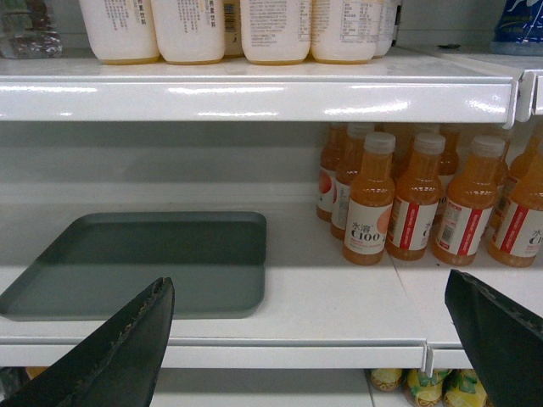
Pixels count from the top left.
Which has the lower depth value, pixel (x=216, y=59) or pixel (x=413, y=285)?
pixel (x=216, y=59)
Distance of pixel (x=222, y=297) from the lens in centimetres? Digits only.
44.7
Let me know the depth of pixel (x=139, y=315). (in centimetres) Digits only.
8.0
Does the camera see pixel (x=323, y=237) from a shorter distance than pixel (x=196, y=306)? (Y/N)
N.
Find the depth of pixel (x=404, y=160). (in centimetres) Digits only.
49.6
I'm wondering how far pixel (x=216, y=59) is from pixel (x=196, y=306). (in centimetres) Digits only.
29.2
